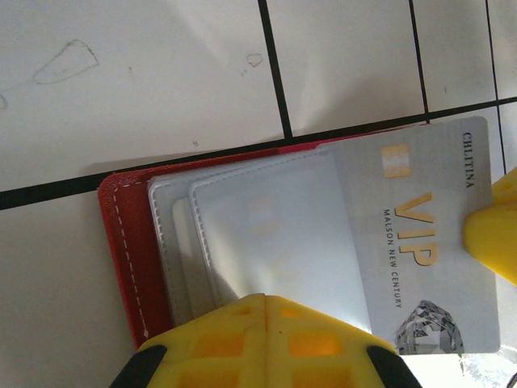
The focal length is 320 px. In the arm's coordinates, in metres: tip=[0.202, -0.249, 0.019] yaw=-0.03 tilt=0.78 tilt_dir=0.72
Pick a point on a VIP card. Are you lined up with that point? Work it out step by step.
VIP card: pixel (412, 243)
Spot straight below the gripper: (240, 303)
Offset right in the image ~ 0.053 m
Offset up in the image ~ 0.018 m
Image right, in the arm's axes = (cos(yaw), sin(yaw)) = (cos(-0.03), sin(-0.03)) = (1.000, -0.030)
Image up, in the arm's axes = (-sin(yaw), cos(yaw)) = (0.030, 1.000)
Move = offset right * image right + offset up * image up = 0.053 * (1.000, -0.030) + 0.018 * (0.030, 1.000) = (0.054, 0.016) m
New position = tip + move = (0.202, -0.249) + (0.054, 0.016) = (0.256, -0.233) m
Distance to move = sqrt(0.054**2 + 0.016**2) = 0.056 m
Lined up (within 0.02 m)? 0.056 >= 0.02, so no
